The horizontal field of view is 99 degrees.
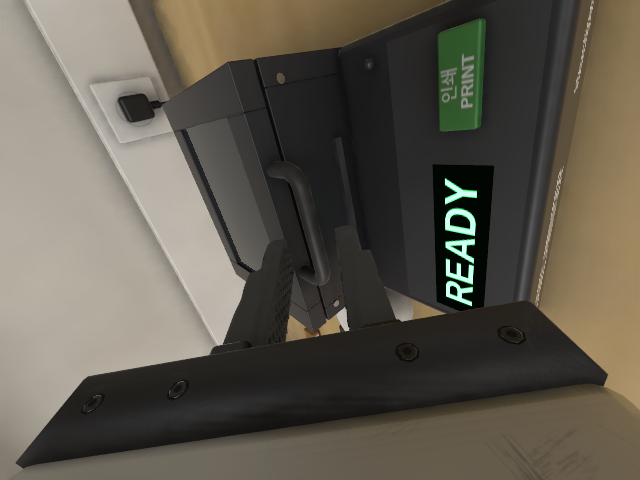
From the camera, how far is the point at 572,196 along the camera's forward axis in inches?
6.13

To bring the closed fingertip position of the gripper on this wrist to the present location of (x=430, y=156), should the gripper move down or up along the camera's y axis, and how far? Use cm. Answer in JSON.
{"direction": "up", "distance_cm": 5.5}

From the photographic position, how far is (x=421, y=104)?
0.155 meters

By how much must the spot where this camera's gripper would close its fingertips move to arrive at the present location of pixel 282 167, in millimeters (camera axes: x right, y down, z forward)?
(-18, -46, 5)

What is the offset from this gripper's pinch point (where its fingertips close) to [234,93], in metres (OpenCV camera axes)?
(-0.044, -0.086, -0.001)

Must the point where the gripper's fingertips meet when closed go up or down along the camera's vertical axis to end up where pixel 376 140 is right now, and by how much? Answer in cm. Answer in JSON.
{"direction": "up", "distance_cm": 7.4}

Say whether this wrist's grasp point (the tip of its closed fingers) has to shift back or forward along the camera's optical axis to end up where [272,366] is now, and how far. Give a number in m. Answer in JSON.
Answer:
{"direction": "back", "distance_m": 0.092}

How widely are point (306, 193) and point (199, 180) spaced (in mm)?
173

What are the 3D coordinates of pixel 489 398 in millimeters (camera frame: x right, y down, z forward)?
(28, 27, 46)

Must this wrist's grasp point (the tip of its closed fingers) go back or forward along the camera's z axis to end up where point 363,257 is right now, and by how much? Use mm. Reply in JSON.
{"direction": "back", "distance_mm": 39}

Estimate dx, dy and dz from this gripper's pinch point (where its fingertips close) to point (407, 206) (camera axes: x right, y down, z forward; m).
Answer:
(0.066, -0.029, 0.043)

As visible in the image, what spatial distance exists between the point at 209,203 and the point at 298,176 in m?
0.173

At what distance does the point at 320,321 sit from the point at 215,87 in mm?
188

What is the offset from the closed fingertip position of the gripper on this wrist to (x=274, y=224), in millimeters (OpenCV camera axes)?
(-28, -16, 38)

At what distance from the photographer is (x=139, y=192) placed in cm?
46.5

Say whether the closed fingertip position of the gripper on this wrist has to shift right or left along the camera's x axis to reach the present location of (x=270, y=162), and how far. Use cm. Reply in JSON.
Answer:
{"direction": "left", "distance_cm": 2.7}

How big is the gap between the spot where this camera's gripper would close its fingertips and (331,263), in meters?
0.077

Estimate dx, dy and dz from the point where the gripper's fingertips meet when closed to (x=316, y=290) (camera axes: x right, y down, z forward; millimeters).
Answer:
(1, 37, 71)

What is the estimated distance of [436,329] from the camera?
0.059 metres

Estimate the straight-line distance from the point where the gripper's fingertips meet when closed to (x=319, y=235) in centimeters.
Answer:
1.9
